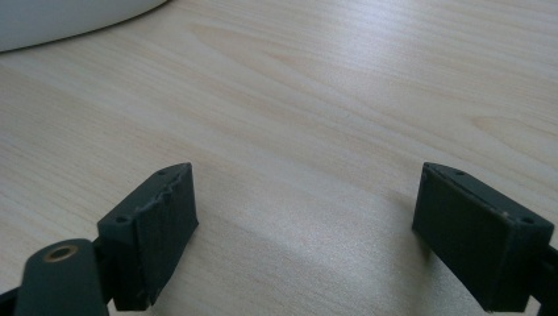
**Question:** From this vantage point, how far off is point (73, 15)?
[1] 81mm
[2] 141mm
**Answer:** [2]

**Question:** Does point (527, 24) or point (338, 228) sit farther from the camera?
[1] point (338, 228)
[2] point (527, 24)
**Answer:** [2]

**Question:** What depth does the camera see point (323, 158) at?
[1] 62mm
[2] 116mm
[3] 220mm
**Answer:** [2]

**Question:** How far from the camera would you say point (516, 199) is?
[1] 62mm
[2] 108mm
**Answer:** [2]

**Question:** For this image, determine the depth of point (441, 282).
[1] 137mm
[2] 64mm
[3] 200mm
[4] 94mm
**Answer:** [4]

**Question:** Find the depth of point (57, 153).
[1] 172mm
[2] 252mm
[3] 118mm
[4] 368mm
**Answer:** [3]

